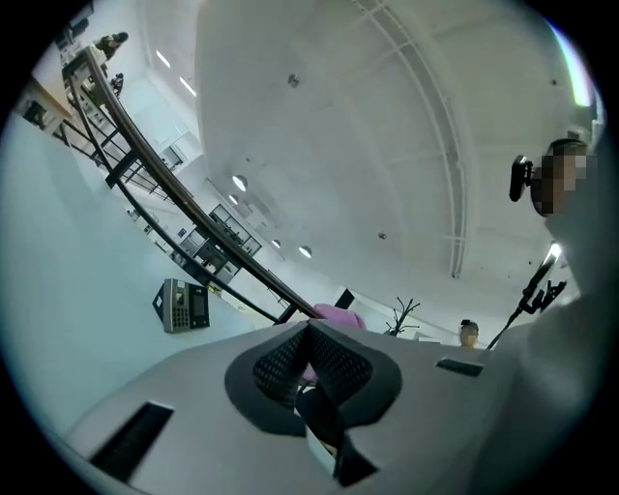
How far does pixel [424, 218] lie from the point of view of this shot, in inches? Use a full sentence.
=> Pixel [424, 218] lies at roughly 93.5in from the camera.
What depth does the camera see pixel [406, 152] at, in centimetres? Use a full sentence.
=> The range from the camera to pixel [406, 152] is 179.0cm.
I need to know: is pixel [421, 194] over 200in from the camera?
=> No.
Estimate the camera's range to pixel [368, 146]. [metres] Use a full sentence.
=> The depth of pixel [368, 146] is 2.132m.
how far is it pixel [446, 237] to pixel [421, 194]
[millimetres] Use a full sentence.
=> Pixel [421, 194] lies at a distance from pixel [446, 237] of about 1010mm.
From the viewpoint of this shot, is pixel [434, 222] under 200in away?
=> Yes.
